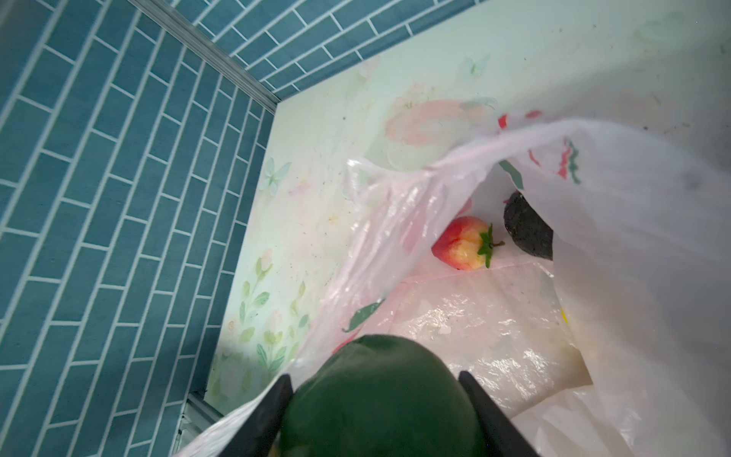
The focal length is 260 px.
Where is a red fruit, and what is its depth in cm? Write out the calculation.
Pixel: (460, 242)
Edges: (452, 266), (479, 219)
Apparent size = √((479 − 452)² + (266 − 219)²) = 54 px
Real size ≈ 5.9 cm
Distance = focal length × real size / apparent size = 260 × 5.9 / 54 = 28.4 cm
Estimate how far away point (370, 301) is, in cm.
15.1
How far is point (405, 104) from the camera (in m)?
0.46
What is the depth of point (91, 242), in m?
0.46
